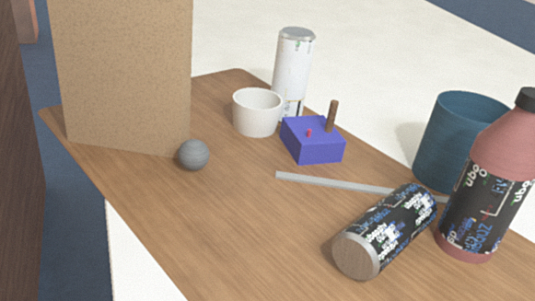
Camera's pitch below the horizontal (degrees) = 31 degrees
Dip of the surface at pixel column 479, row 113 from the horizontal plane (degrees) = 90 degrees
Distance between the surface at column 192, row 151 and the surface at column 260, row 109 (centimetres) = 13.0 cm
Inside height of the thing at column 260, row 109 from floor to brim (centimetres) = 4.4 cm
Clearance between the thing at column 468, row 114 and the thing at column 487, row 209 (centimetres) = 6.0 cm
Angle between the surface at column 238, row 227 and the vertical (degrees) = 90 degrees
